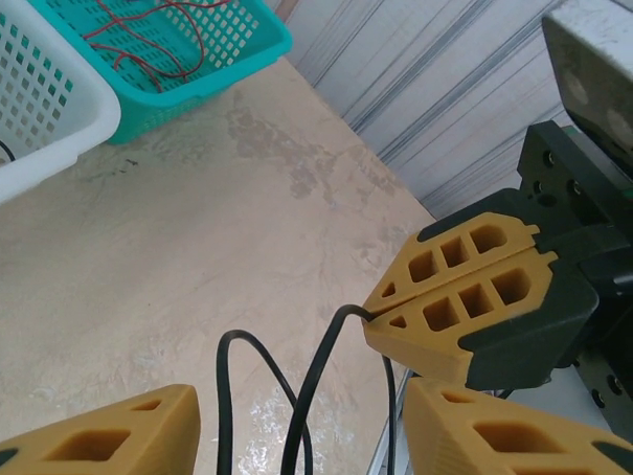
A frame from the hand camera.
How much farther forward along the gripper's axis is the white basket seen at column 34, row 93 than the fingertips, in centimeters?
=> 25.5 centimeters
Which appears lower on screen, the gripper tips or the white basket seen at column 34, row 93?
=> the gripper tips
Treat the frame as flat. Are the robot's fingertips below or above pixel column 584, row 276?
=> below
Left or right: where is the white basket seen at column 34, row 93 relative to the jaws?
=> left
